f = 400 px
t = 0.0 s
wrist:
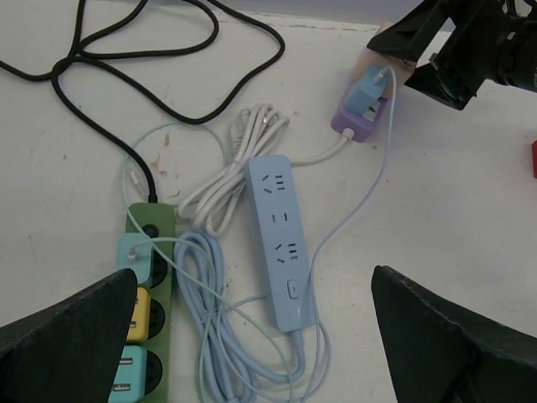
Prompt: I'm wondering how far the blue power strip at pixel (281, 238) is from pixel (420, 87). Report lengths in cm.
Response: 25.3cm

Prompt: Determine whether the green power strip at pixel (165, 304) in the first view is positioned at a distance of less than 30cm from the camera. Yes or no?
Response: no

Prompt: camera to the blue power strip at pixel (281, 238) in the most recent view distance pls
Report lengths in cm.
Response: 39.9cm

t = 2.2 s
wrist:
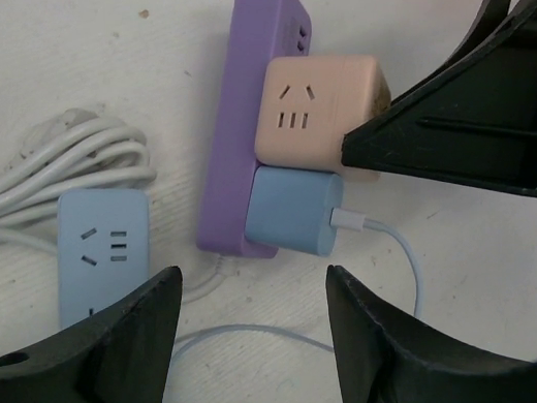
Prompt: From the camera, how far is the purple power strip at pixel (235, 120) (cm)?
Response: 22.4cm

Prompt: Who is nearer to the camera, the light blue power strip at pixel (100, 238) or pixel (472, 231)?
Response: the light blue power strip at pixel (100, 238)

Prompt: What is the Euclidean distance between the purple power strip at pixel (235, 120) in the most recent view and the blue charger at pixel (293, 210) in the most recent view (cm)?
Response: 6.3cm

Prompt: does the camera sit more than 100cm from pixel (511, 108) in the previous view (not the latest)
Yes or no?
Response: no

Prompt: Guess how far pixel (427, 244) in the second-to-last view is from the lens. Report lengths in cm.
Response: 47.5cm

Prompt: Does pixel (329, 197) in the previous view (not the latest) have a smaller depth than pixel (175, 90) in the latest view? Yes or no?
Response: no

